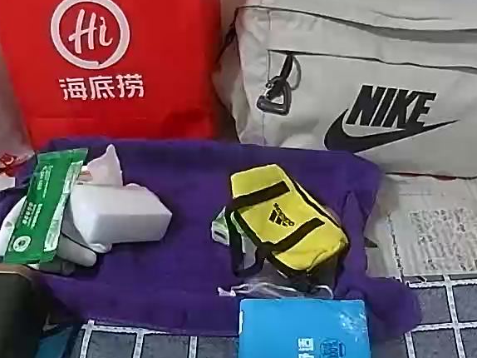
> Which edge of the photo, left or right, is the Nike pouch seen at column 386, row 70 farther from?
Left
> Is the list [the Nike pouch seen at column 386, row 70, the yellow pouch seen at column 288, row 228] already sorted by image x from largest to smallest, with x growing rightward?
Yes
